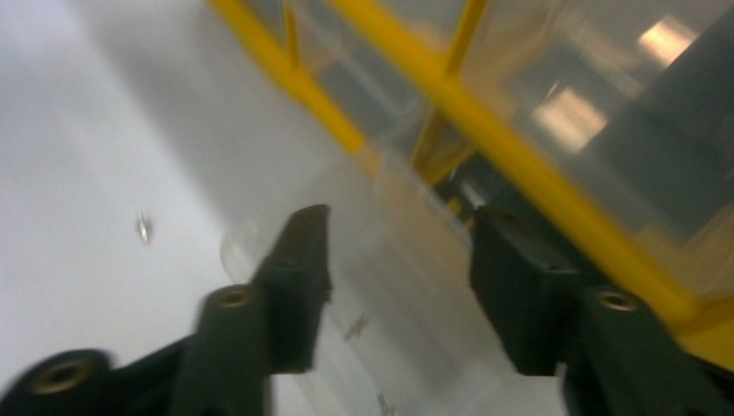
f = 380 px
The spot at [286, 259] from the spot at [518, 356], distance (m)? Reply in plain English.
The estimated distance from the spot at [518, 356] to the spot at [286, 259] is 0.052 m.
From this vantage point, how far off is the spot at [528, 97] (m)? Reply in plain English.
The spot at [528, 97] lies at roughly 0.134 m from the camera.
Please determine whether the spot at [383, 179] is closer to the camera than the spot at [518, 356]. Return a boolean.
False
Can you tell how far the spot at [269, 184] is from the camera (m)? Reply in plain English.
In camera coordinates, the spot at [269, 184] has a depth of 0.258 m.
